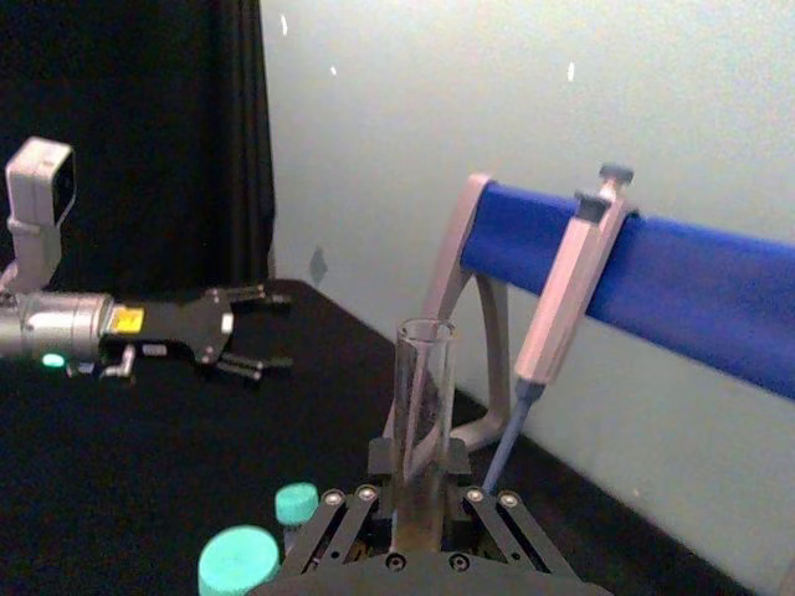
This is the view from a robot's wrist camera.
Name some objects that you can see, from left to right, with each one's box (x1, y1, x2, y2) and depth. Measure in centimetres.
1. black curtain: [0, 0, 275, 296], 87.6 cm
2. bottle with teal cap: [199, 525, 279, 596], 21.3 cm
3. bottle with teal cap: [275, 482, 319, 554], 24.6 cm

